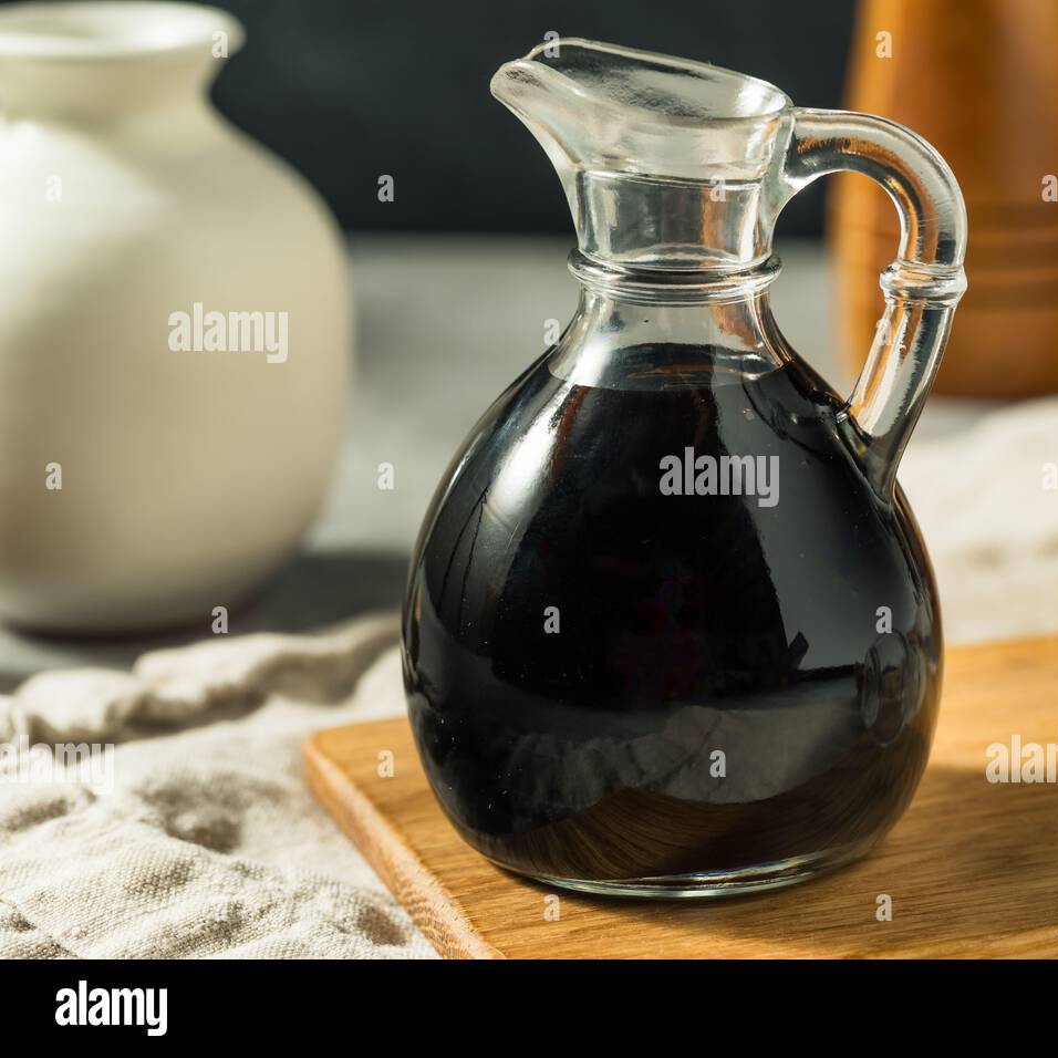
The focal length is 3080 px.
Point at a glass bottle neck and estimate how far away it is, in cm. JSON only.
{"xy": [670, 330], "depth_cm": 50.3}
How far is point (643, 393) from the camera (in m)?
0.50
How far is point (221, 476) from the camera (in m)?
0.68
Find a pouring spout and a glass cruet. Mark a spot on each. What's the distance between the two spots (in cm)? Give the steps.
Pouring spout: at (655, 149), depth ≈ 49.0 cm
Glass cruet: at (686, 511), depth ≈ 49.1 cm
Offset in the image plane ≈ 5.8 cm
Depth offset = 49.1 − 49.0 = 0.1 cm
Total distance = √(offset in the image plane² + depth offset²) = √(5.8² + 0.1²) = 5.8 cm
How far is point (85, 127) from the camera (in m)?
0.68
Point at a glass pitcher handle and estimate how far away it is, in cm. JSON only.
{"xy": [902, 281], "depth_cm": 51.2}
